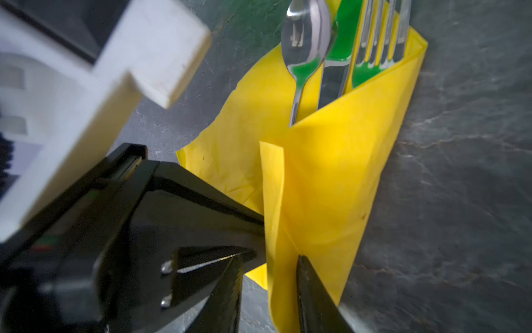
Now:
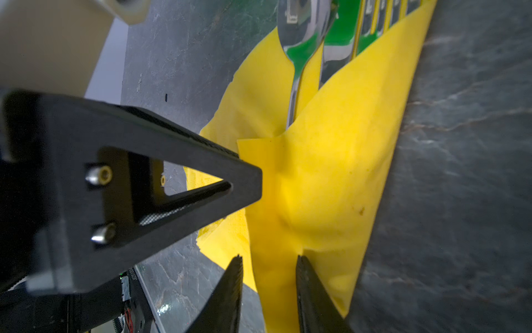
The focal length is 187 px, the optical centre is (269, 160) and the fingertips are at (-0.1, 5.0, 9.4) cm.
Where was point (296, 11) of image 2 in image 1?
[300, 35]
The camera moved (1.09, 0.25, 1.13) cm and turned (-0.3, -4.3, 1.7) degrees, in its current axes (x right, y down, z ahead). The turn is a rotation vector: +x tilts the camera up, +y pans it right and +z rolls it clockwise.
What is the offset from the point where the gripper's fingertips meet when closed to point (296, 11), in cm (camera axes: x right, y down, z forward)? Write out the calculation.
Match in image 1: (300, 35)
Lens distortion: small
Without the rotation = (300, 35) rotated by (0.3, 4.3, -1.7) degrees = (311, 31)
Parallax in y = 31 - 11 = 20 px
Pixels from centre = 31 - 160 = -129 px
Depth = (focal length × move down - pixels from centre × move ahead) / parallax = (187 × 0.25 - (-129) × 1.13) / 20 = (46.75 - (-145.77)) / 20 = 192.52 / 20 = 9.6 cm
Right of the camera ≈ 1.4 cm
Down from the camera ≈ -7.2 cm
Offset = (right, down, depth) - fingertips = (1.4, -7.2, 9.6) - (-0.1, 5.0, 9.4) = (1.5, -12.2, 0.2) cm
Would the fingertips close on that exact spot? no
